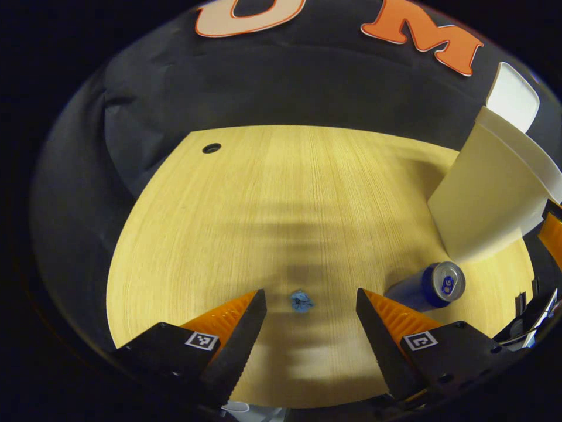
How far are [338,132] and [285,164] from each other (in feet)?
0.714

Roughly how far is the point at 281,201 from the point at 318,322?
8.24 inches

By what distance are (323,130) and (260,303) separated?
46.9cm

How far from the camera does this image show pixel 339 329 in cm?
17.7

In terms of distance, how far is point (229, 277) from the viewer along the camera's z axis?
228mm

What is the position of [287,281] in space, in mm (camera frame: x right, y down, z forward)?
(6, 101, 224)

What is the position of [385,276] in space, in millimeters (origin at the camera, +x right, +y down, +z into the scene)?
(141, 105, 215)

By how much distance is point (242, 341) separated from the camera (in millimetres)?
85

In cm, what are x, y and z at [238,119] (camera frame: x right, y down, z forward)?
(-12.4, -27.8, 44.4)

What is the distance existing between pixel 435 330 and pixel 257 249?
0.230 meters

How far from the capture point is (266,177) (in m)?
0.339

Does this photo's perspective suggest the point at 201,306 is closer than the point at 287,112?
Yes

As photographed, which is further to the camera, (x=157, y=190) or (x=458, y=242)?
(x=157, y=190)

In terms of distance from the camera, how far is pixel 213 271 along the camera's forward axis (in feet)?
0.768

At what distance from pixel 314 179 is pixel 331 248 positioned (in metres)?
0.150

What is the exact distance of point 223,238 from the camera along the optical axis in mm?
266

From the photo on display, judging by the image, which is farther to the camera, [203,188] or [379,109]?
[379,109]

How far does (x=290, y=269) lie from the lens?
23.3 centimetres

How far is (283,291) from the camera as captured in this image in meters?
0.215

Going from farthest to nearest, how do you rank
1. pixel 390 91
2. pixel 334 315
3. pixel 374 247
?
pixel 390 91, pixel 374 247, pixel 334 315

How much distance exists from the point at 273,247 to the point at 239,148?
0.273 m

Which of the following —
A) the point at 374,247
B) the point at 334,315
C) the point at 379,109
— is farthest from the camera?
the point at 379,109

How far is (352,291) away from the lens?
0.208 m
